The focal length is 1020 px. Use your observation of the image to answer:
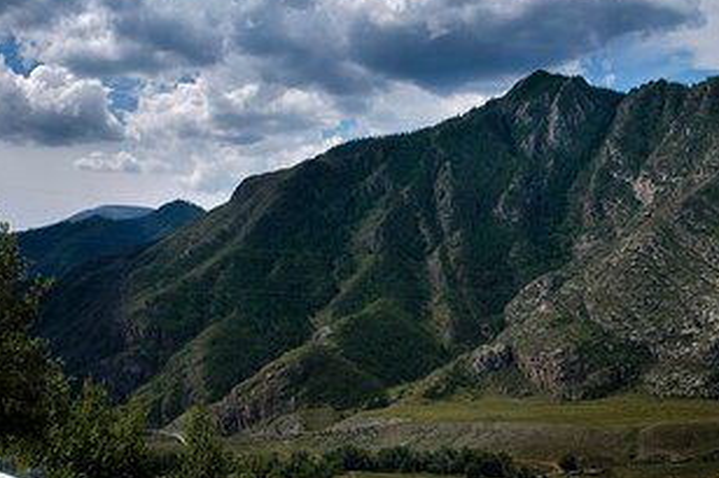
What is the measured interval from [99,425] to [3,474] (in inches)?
840

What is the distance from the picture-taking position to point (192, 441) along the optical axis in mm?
41938

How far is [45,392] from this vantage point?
3412 cm

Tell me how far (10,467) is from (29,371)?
2213cm

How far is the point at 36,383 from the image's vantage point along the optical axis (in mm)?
33863

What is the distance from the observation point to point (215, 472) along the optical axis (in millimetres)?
40867

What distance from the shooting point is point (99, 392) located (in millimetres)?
32859

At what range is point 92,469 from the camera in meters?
30.3

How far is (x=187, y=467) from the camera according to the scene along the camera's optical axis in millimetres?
40349

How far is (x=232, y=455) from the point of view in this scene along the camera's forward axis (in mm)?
44932

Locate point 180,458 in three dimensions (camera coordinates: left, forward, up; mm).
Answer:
(6921, 42389, -8651)

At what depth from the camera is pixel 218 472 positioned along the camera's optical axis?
135 feet

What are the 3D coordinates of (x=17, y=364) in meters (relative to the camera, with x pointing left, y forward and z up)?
(10.17, 32.77, -3.75)

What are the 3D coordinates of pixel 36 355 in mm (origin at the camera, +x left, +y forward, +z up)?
(9949, 33837, -3590)
